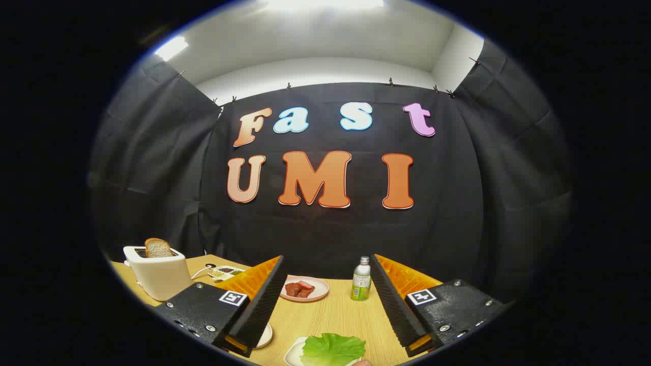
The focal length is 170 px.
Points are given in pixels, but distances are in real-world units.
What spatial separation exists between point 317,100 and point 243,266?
4.114 ft

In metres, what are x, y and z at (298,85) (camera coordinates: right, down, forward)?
(-0.278, -1.006, 1.132)

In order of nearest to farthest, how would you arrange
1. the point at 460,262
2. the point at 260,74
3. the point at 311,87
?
the point at 460,262, the point at 311,87, the point at 260,74

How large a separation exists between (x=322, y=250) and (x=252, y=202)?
1.714 ft

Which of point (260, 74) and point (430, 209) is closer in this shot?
point (430, 209)

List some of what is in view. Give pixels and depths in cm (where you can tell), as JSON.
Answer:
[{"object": "light wooden table", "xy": [330, 315]}, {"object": "white tray", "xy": [293, 355]}, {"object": "small green-labelled bottle", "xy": [360, 286], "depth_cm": 43.4}]

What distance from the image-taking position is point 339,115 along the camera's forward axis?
0.938 metres

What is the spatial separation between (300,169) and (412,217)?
655 mm

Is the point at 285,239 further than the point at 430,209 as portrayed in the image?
Yes

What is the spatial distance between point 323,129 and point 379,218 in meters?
0.651

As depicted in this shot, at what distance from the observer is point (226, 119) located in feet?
3.794

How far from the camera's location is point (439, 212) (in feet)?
2.383

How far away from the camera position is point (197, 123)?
1000mm

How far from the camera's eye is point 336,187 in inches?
32.77

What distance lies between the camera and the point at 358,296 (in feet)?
1.419

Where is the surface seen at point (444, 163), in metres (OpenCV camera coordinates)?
(0.631, -0.163, 0.765)

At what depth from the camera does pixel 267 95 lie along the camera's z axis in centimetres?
112.1

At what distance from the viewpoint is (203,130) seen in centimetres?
107.4
